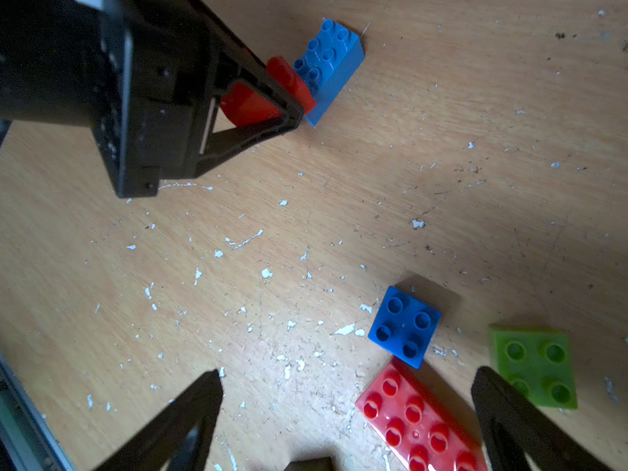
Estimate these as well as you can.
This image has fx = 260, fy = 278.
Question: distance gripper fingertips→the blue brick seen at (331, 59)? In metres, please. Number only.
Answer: 0.189

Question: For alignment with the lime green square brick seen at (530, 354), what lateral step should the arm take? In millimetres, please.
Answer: 92 right

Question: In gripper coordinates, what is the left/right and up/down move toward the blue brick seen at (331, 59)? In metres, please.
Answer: 0.007 left; 0.107 up

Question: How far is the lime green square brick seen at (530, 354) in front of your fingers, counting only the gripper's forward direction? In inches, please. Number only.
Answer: 1.1

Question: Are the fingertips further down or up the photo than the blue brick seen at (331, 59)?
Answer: down

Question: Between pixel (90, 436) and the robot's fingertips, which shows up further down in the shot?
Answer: pixel (90, 436)

